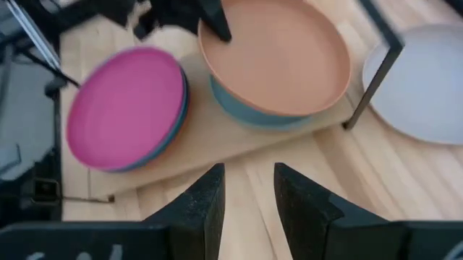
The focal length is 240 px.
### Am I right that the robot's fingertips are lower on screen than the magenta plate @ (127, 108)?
Yes

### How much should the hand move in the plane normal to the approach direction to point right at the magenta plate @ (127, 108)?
Left: 173 millimetres and down: 40 millimetres

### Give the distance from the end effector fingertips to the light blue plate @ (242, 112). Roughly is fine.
208 millimetres

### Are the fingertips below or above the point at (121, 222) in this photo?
Above

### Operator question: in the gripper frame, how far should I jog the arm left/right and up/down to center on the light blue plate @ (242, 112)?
Right: 4 millimetres and down: 31 millimetres

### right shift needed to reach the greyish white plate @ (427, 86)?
Yes

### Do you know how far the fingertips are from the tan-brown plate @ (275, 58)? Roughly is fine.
226 millimetres

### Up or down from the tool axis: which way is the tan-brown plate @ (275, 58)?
Up

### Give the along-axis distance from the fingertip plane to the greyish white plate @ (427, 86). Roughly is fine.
238 millimetres

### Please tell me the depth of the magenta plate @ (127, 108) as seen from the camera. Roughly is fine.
365 millimetres

